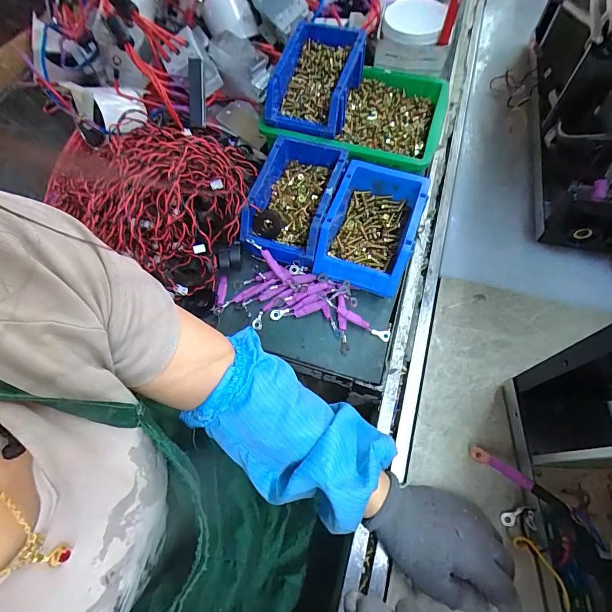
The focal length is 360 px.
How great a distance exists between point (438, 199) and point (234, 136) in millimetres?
337

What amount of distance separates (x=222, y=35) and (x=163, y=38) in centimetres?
12.8

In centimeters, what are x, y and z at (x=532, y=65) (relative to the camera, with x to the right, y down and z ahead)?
(41.5, -44.1, 66.5)

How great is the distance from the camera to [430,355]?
458 millimetres

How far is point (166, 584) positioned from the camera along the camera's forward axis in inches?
11.38

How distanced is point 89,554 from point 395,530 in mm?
246

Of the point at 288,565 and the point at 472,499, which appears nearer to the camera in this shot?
the point at 472,499

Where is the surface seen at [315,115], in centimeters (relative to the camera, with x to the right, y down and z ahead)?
(1.4, -27.1, 51.6)

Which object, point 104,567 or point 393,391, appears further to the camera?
point 393,391

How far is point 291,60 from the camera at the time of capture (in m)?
0.530

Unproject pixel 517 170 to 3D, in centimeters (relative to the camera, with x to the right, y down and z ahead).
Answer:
(33.4, -21.4, 57.3)

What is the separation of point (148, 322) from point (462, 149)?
59.7 centimetres

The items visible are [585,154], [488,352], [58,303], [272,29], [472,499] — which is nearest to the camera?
[58,303]

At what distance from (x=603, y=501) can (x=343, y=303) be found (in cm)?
33.9

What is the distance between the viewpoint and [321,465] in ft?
1.057

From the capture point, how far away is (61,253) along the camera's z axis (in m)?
0.214

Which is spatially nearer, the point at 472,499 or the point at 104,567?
the point at 104,567

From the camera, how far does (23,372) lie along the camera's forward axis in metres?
0.191

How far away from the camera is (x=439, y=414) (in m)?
0.427

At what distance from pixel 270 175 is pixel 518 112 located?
1.507 ft

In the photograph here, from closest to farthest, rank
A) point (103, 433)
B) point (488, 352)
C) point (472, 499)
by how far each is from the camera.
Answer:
point (103, 433)
point (472, 499)
point (488, 352)

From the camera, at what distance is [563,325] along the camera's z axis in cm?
46.6

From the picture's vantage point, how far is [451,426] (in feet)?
1.380
